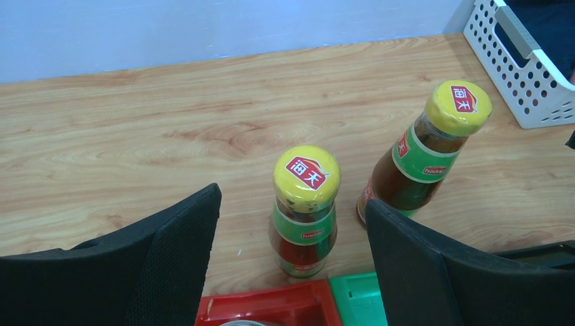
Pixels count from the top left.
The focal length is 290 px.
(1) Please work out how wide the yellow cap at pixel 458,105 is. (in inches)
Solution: It measures about 1.2 inches.
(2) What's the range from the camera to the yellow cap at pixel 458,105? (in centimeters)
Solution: 15.7 centimeters or so.
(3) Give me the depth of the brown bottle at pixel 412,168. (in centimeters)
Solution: 19.9 centimeters.
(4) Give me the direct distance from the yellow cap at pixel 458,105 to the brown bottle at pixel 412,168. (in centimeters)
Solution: That's roughly 5.5 centimeters.
